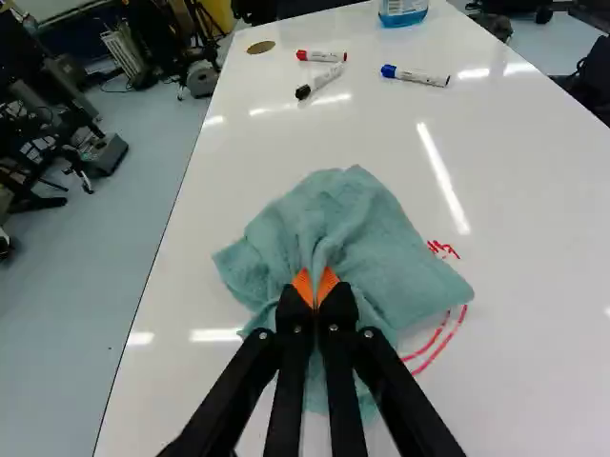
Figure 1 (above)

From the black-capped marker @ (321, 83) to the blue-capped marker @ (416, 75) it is 167 millimeters.
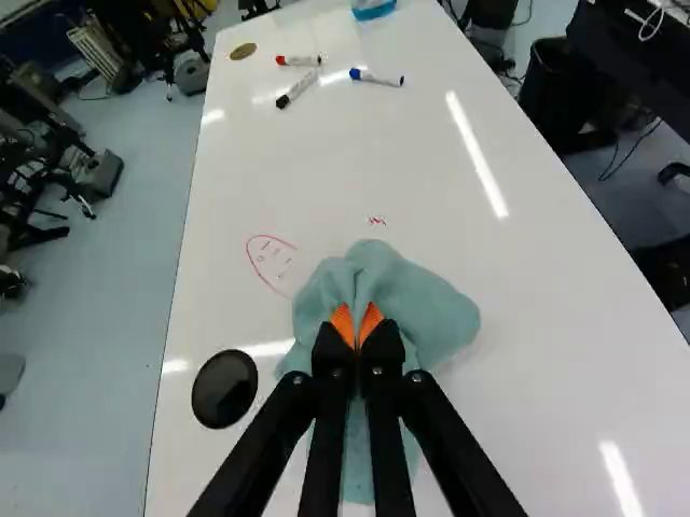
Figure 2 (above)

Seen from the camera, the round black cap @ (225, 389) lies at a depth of 293 millimeters.
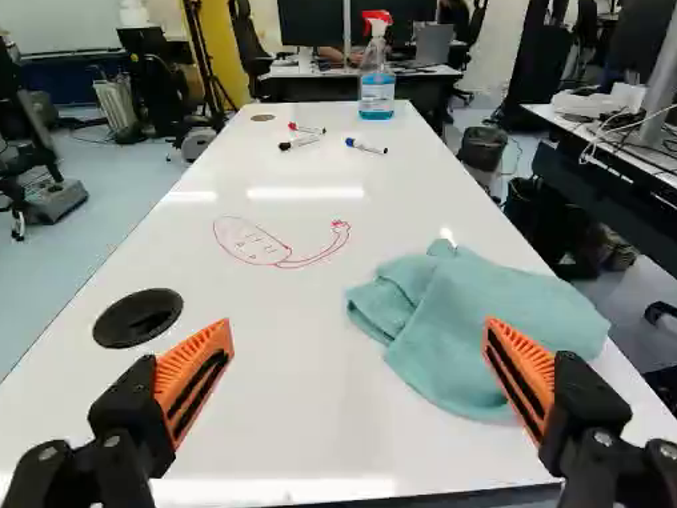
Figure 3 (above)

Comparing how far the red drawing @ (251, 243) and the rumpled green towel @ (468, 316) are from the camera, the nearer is the rumpled green towel.
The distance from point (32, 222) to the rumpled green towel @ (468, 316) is 2728 millimeters.
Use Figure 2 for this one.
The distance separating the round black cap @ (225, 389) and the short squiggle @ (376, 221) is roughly 285 millimeters.
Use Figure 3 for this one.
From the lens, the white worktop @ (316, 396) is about 268 millimeters away.
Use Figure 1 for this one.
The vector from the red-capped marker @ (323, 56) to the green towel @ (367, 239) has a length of 472 millimeters.
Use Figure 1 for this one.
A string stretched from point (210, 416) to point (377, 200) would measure 200 millimeters.
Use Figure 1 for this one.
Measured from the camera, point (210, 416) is 86 millimeters away.
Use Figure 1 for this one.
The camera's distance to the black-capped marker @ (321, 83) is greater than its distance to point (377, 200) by 203 millimeters.
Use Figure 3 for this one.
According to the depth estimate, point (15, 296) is 1539 millimeters from the camera.
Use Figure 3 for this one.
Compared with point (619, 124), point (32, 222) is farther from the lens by 1313 millimeters.
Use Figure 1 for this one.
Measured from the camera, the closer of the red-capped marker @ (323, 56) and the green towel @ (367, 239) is the green towel.
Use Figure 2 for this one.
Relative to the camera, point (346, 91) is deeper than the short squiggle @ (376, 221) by 143 millimeters.
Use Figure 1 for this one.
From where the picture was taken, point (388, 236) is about 215 millimeters away.
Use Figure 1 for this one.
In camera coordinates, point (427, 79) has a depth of 378 millimeters.
